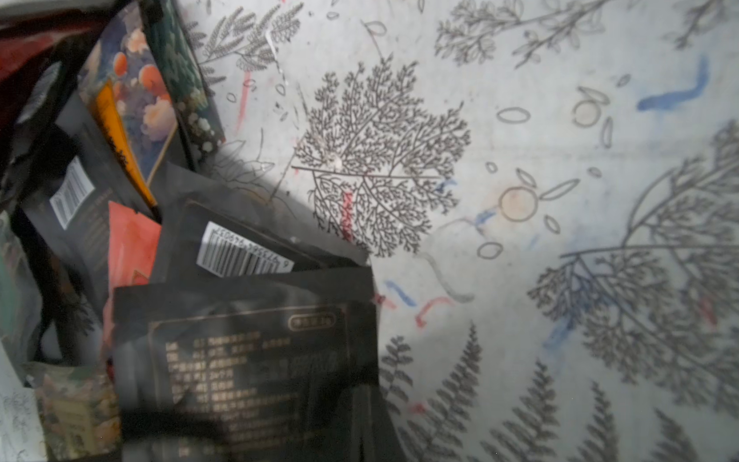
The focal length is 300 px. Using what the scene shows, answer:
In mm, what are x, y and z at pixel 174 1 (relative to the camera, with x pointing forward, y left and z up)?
(133, 89, 97)

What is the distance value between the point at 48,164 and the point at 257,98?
10.8cm

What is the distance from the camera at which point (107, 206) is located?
0.12 meters

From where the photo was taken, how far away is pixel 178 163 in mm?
112

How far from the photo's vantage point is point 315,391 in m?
0.09

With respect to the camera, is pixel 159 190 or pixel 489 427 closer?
pixel 489 427

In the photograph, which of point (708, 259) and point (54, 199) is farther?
point (54, 199)

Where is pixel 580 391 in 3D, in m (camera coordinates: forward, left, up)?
(0.077, -0.054, -0.038)

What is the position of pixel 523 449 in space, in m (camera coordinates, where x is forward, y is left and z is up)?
(0.082, -0.042, -0.056)

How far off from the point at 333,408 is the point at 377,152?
0.256ft

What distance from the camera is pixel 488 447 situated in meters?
0.09

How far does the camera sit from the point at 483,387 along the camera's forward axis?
8.6cm

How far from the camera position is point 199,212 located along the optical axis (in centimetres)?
10.7

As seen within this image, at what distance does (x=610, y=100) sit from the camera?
0.248 ft

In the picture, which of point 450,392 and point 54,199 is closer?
point 450,392

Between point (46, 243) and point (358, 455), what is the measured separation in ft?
0.65

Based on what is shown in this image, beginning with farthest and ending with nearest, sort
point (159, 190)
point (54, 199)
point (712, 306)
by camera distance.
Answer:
1. point (54, 199)
2. point (159, 190)
3. point (712, 306)

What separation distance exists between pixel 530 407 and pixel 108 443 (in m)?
0.18

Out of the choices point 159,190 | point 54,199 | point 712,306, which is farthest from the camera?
point 54,199

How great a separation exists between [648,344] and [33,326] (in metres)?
0.26

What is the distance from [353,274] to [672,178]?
0.272 feet

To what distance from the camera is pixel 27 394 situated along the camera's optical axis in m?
0.18

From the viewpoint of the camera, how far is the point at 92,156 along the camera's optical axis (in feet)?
0.40
